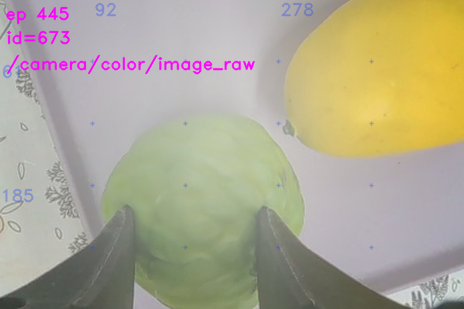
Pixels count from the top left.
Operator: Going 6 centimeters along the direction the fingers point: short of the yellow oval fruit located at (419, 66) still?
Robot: No.
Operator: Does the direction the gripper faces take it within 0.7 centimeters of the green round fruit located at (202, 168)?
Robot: No.
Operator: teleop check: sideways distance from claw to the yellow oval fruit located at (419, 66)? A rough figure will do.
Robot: Right 8 centimeters.
